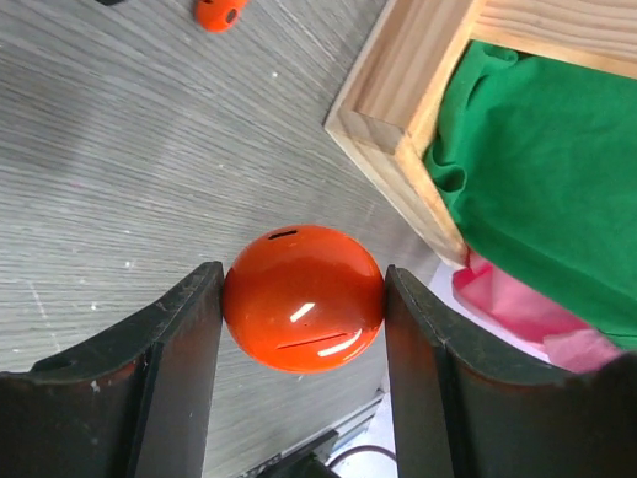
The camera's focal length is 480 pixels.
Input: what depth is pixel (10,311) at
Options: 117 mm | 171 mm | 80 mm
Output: 171 mm
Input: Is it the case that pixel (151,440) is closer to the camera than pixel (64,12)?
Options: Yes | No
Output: Yes
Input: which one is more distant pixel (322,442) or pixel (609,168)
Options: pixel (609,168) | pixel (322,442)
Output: pixel (322,442)
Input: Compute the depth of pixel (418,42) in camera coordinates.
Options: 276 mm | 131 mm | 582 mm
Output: 276 mm
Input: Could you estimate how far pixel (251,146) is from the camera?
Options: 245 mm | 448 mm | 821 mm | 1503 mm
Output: 245 mm
